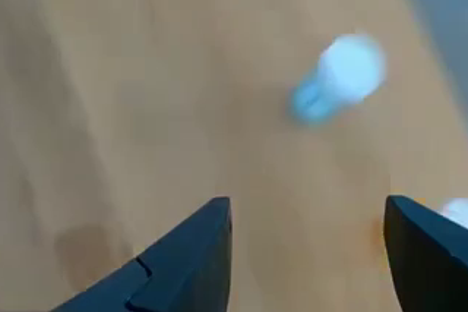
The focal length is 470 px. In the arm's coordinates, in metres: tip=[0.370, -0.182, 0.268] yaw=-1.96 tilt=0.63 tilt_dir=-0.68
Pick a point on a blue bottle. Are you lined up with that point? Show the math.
Blue bottle: pixel (332, 78)
Spot straight below the gripper: (238, 232)
Offset right in the image ≈ 0.029 m
Offset up in the image ≈ 0.061 m
Image right, in the arm's axes = (cos(yaw), sin(yaw)) = (cos(-1.96), sin(-1.96)) = (-0.379, -0.925)
Image up, in the arm's axes = (-sin(yaw), cos(yaw)) = (0.925, -0.379)
Move = offset right * image right + offset up * image up = 0.029 * (-0.379, -0.925) + 0.061 * (0.925, -0.379) = (0.045, -0.050) m
New position = tip + move = (0.370, -0.182) + (0.045, -0.050) = (0.415, -0.232) m
Length of the move = sqrt(0.045^2 + (-0.050)^2) = 0.067 m
Lined up (within 0.02 m)? 0.067 >= 0.02, so no
